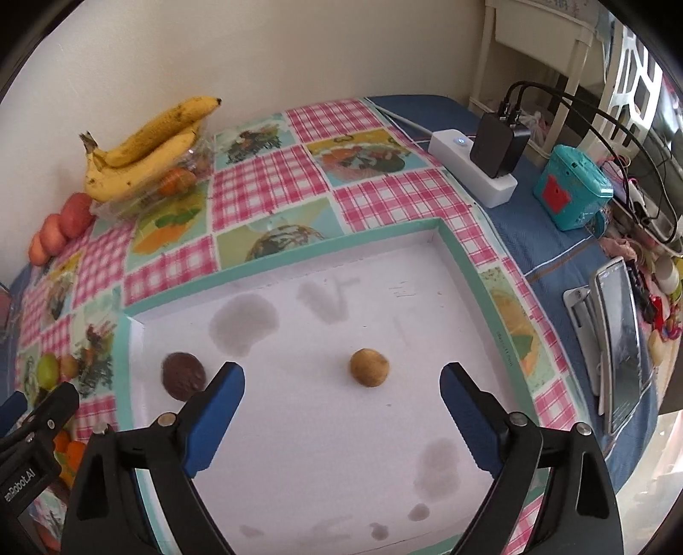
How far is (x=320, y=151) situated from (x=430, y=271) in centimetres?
20.3

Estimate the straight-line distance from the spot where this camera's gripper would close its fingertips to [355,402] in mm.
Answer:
52

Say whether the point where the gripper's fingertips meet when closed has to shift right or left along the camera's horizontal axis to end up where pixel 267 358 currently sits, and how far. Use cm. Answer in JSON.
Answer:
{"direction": "left", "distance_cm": 5.4}

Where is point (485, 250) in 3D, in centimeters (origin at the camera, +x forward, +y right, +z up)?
(21.6, 13.6, 4.0)

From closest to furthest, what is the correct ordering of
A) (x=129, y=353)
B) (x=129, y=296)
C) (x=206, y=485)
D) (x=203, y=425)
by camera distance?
(x=203, y=425)
(x=206, y=485)
(x=129, y=353)
(x=129, y=296)

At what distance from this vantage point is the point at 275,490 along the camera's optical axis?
0.138 meters

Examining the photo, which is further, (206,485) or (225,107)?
(225,107)

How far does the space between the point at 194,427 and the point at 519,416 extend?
10.6 cm

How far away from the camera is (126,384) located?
154mm

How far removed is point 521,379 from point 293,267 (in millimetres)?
187

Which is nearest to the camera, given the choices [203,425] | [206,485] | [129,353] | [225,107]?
[203,425]

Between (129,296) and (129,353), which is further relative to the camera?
(129,296)

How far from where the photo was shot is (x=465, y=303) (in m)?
0.191

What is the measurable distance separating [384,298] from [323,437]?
0.111 m

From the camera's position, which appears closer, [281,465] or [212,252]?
[281,465]

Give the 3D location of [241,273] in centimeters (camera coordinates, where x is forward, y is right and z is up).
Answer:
(19.0, -7.5, 1.6)

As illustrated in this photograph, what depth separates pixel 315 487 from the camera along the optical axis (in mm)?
139

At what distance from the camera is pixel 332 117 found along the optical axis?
0.331 meters

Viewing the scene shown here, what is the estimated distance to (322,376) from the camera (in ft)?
0.572

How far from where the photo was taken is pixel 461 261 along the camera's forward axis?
186 mm

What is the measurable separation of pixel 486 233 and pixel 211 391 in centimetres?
25.3

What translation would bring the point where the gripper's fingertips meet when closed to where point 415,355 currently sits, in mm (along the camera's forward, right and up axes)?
(48, 52, -8)

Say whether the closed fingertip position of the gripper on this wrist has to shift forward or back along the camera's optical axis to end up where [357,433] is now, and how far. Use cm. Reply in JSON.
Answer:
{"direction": "forward", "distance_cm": 2.7}

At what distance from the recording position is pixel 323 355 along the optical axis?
181 millimetres

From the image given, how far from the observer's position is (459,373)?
0.304 ft

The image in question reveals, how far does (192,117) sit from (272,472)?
37.3cm

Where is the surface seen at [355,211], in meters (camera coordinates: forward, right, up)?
(0.233, 0.014, 0.075)
